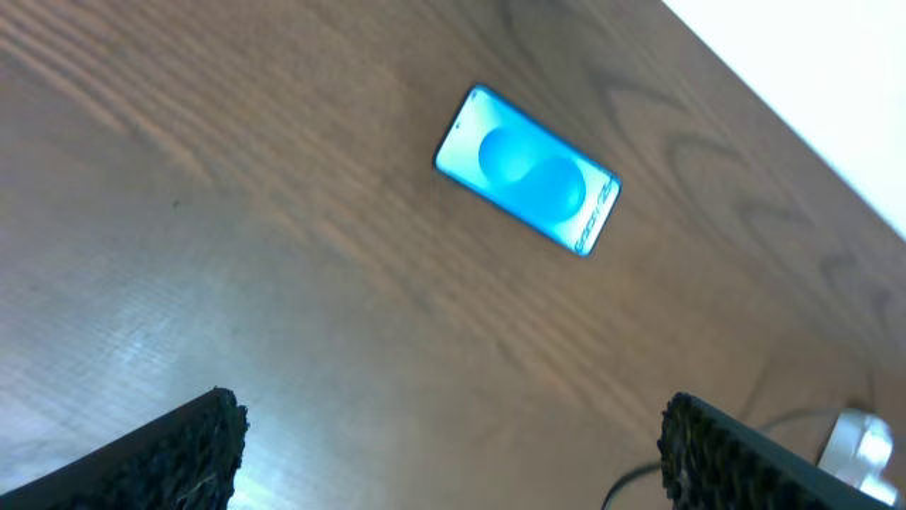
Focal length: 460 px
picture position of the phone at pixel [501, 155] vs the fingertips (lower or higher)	Higher.
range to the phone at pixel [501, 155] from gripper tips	29 centimetres.
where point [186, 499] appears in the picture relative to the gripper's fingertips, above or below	Below.
